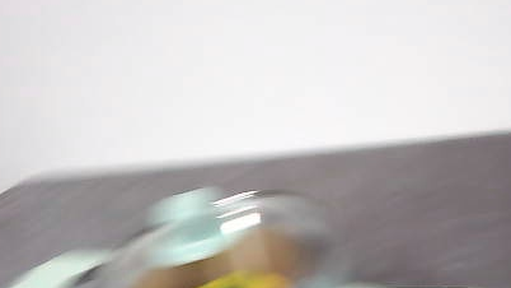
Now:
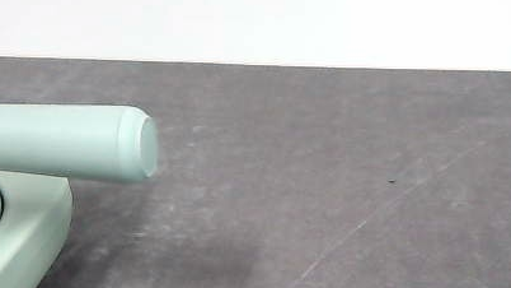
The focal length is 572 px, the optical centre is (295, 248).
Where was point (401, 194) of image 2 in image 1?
out of view
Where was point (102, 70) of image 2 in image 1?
[384, 159]
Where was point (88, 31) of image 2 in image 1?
[369, 124]
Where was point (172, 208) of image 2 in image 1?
out of view
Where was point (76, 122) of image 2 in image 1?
out of view
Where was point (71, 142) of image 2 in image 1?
out of view
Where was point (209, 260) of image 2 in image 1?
out of view
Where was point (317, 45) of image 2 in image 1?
out of view
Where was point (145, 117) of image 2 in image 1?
out of view
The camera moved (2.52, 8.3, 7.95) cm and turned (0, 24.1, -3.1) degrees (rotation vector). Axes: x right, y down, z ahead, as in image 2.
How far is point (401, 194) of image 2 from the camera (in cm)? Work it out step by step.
Same point in image 1: out of view, so can't triangulate
Estimated depth ≈ 43.3 cm
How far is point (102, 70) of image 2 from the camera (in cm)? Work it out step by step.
Same point in image 1: (384, 159)
Lens distortion: small
Without the rotation = (384, 159) rotated by (0, -24.1, 3.1) degrees = (144, 155)
Shift in y = 155 - 70 = 85 px
Pixels from centre = 155 - 248 = -93 px
Depth = (focal length · move down - pixels from centre · move ahead) / shift = (572 · 8.3 - (-93) · 7.95) / 85 = (4747.6 - (-739.35)) / 85 = 5486.95 / 85 = 64.6 cm
